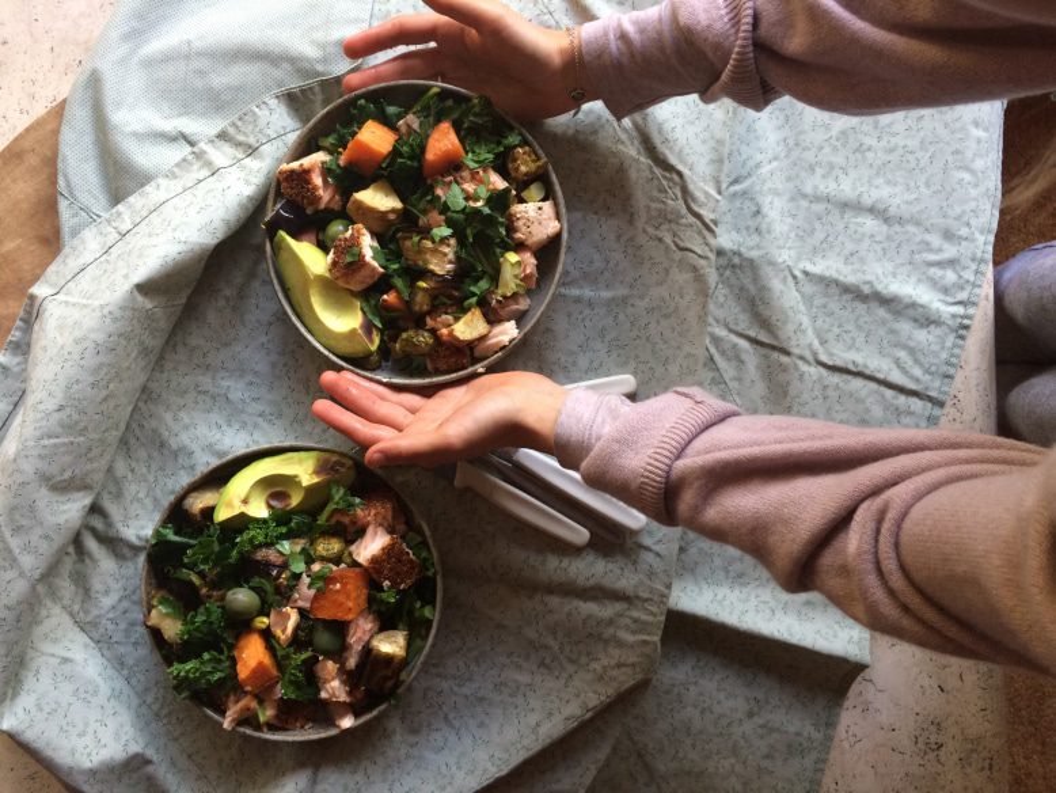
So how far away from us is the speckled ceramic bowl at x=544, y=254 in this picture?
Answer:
0.938 m or so.
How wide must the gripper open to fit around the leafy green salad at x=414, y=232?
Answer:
About 0.196 m across.
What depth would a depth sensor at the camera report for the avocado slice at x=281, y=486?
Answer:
0.901 m.
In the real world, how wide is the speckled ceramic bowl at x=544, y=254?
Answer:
Best guess: 0.209 m.
